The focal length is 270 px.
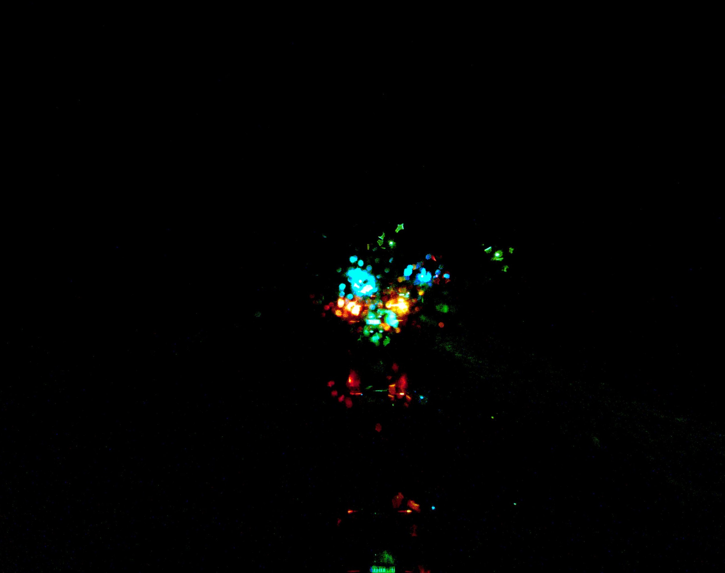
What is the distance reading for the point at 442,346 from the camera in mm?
6571

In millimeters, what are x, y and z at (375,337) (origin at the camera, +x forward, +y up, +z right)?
(7272, -1390, 223)

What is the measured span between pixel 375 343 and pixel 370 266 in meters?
41.9

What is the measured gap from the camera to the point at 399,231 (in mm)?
50228

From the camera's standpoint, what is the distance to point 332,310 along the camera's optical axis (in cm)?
1946

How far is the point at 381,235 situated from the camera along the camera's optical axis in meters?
49.6

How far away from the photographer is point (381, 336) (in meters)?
7.29

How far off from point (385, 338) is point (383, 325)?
2.42 feet

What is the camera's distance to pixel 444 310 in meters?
13.5

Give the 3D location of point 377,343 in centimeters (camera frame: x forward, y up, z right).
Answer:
(724, -156, 27)

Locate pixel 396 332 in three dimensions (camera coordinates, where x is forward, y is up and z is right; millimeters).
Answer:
(7322, -1274, 790)

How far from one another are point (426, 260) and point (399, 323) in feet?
61.9

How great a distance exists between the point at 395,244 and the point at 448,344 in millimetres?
42423

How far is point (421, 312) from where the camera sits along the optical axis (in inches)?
585

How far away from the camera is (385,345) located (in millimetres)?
7249

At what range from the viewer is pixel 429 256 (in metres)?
25.2
